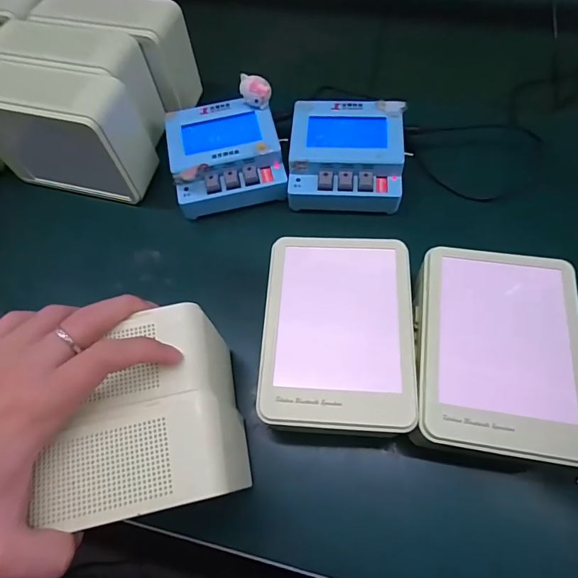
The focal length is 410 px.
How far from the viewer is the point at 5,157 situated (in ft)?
1.32

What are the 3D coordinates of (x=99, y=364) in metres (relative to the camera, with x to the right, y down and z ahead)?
(-0.094, 0.038, 0.203)

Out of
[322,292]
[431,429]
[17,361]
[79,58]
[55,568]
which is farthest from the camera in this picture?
[79,58]

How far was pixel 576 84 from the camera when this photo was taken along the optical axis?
1.474ft

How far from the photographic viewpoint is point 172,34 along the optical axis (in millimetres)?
380

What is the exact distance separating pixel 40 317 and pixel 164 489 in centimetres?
11.7

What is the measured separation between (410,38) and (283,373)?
454mm

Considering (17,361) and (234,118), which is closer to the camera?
(17,361)

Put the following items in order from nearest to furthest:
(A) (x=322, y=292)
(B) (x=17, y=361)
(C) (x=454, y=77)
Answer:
(B) (x=17, y=361), (A) (x=322, y=292), (C) (x=454, y=77)

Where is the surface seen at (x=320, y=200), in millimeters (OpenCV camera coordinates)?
(29, -80, 370)

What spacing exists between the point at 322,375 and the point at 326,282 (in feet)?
0.24

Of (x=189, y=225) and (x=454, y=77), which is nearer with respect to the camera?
(x=189, y=225)

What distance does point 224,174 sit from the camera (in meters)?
0.37

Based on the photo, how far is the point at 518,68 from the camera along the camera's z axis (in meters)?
0.45

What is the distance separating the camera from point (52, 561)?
182mm

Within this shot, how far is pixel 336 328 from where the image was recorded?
0.32 m

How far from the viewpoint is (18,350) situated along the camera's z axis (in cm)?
21.3

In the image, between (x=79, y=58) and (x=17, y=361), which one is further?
(x=79, y=58)

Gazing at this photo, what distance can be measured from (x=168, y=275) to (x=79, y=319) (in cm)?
15.3

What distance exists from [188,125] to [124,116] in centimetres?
5.9

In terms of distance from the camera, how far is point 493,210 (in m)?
0.38

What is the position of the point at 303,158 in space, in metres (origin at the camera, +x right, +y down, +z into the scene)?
(0.013, -0.116, 0.363)

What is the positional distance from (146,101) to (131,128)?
4.7 cm
